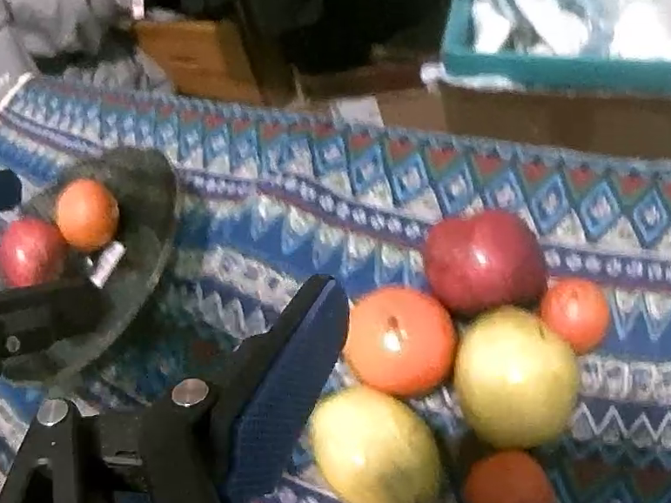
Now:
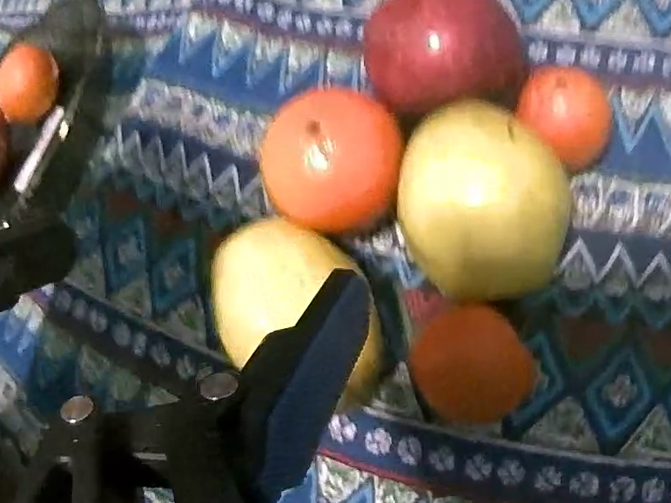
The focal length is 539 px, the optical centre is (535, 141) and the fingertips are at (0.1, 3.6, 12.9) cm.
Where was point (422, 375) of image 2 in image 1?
[475, 499]
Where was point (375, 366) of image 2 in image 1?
[429, 491]
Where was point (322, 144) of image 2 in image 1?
[398, 332]
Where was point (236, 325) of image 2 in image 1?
[340, 467]
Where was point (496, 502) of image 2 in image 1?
out of view
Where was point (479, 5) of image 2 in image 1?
[516, 235]
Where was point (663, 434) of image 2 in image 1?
out of view
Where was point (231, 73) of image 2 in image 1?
[299, 253]
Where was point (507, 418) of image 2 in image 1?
out of view
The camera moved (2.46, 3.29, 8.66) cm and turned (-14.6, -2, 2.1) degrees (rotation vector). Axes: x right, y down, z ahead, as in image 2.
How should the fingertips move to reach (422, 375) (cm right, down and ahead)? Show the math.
In image 1: (475, 499)
Lens distortion: noticeable, but triangulation still works here
With the camera's turn undone = (475, 499) rotated by (14.6, 2, -2.1) degrees = (509, 327)
Shift in x = 509 - 422 = 87 px
Pixels from centre = 509 - 535 = -26 px
Depth = (focal length * move right - pixels from centre * move ahead) / shift = (539 * 2.46 - (-26) * 8.66) / 87 = (1325.94 - (-225.16)) / 87 = 1551.1 / 87 = 17.8 cm
Right of the camera ≈ -4.1 cm
Down from the camera ≈ 8.5 cm
From the fingertips = (right, down, depth) - fingertips = (-4.1, 8.5, 17.8) - (0.1, 3.6, 12.9) = (-4.2, 4.9, 4.9) cm
Would the fingertips close on that exact spot? no
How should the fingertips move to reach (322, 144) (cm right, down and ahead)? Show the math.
In image 1: (398, 332)
Lens distortion: noticeable, but triangulation still works here
With the camera's turn undone = (398, 332) rotated by (14.6, 2, -2.1) degrees = (429, 191)
Shift in x = 429 - 322 = 107 px
Pixels from centre = 429 - 535 = -106 px
Depth = (focal length * move right - pixels from centre * move ahead) / shift = (539 * 2.46 - (-106) * 8.66) / 107 = (1325.94 - (-917.96)) / 107 = 2243.9 / 107 = 21.0 cm
Right of the camera ≈ -8.8 cm
Down from the camera ≈ 0.1 cm
From the fingertips = (right, down, depth) - fingertips = (-8.8, 0.1, 21.0) - (0.1, 3.6, 12.9) = (-8.9, -3.5, 8.1) cm
Would the fingertips close on that exact spot? no
